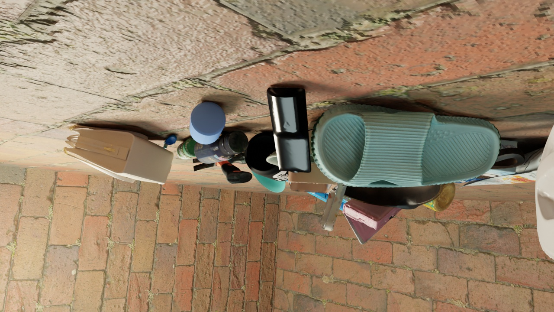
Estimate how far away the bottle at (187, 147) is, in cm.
87.1
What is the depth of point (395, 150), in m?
0.480
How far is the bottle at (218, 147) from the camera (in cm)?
74.9
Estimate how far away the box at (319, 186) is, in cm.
66.6
